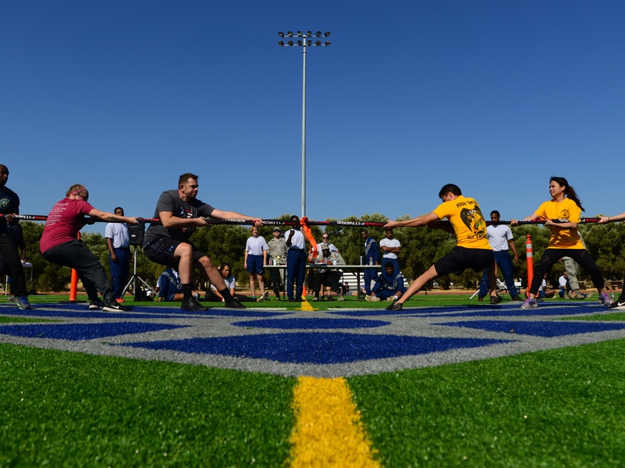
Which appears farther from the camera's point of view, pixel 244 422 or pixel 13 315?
pixel 13 315

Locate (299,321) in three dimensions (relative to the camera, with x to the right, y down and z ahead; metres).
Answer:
(-0.13, 0.84, 4.96)

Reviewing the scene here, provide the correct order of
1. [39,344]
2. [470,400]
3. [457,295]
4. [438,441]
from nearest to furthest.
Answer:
[438,441] → [470,400] → [39,344] → [457,295]

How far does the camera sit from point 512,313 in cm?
640

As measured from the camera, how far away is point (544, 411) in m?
1.61

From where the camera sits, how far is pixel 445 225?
769cm

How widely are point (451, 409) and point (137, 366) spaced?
1.41 meters

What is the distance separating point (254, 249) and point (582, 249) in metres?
8.57

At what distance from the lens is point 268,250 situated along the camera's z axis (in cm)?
1573

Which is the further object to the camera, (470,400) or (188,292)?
(188,292)

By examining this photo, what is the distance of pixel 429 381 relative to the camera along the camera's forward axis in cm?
199

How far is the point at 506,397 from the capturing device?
1770mm

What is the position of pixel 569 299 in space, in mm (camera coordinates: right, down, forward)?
(6815, 1737, 13762)

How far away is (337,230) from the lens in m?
35.8

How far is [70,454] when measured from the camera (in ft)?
4.08

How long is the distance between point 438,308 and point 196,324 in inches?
181

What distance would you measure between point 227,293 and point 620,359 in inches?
239

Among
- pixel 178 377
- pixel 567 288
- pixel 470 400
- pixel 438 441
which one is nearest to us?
pixel 438 441

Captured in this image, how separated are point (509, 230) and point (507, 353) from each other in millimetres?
10420

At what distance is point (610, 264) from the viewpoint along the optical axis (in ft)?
119

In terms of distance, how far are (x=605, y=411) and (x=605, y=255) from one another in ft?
136

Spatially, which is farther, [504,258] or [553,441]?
[504,258]

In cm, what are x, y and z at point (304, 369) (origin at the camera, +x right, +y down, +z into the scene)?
(-4, 58, 222)
